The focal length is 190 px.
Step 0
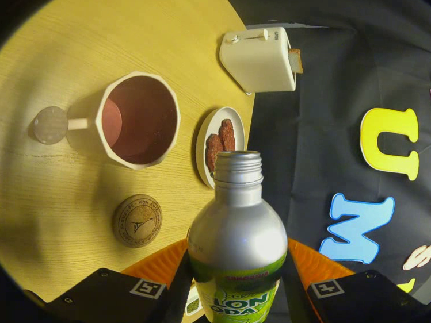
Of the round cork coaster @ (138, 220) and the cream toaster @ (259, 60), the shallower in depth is the round cork coaster.
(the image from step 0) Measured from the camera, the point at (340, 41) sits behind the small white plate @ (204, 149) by 17.0 centimeters.
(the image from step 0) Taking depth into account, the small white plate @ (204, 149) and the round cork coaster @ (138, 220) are 18.7 centimeters apart.
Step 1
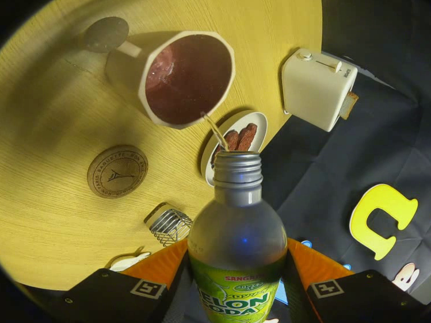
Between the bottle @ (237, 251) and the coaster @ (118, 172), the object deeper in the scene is the coaster.
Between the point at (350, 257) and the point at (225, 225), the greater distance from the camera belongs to the point at (350, 257).
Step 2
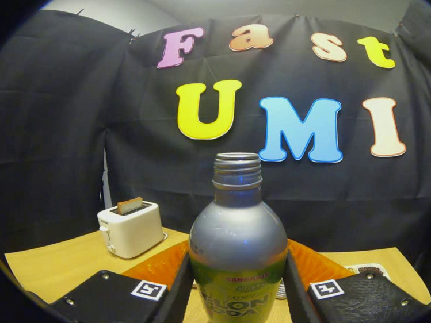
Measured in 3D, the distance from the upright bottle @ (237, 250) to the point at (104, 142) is 111.3 centimeters.
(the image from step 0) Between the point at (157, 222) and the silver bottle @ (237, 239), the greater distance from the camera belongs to the point at (157, 222).
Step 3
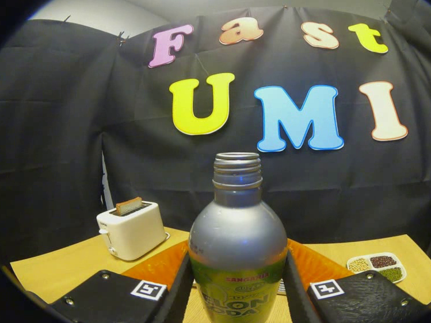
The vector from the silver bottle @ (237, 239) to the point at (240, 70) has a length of 78.4 centimeters.
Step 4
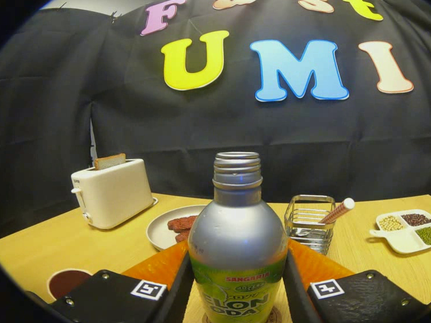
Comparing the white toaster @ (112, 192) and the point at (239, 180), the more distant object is the white toaster @ (112, 192).
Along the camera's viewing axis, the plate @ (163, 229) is 36.1 centimeters out.
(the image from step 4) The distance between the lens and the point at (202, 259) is 9.5 centimeters.
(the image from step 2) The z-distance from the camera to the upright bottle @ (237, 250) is 8.9 centimeters.
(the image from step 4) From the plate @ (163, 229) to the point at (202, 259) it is 30.2 centimeters.
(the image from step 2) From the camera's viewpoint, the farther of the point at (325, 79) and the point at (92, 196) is the point at (92, 196).
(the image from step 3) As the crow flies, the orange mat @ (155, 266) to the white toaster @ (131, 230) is 44.9 centimeters.
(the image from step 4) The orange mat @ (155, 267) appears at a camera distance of 9.6 centimeters.
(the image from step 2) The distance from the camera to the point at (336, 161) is 57.8 centimeters.
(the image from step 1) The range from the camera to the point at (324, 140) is 58.3 centimeters.
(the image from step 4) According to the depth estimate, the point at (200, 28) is 61.7 centimeters from the camera.
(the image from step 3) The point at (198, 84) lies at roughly 76.8 centimeters from the camera.
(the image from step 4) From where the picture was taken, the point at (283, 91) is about 53.7 centimeters away.
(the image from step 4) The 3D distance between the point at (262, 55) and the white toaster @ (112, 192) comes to 66.6 centimeters.
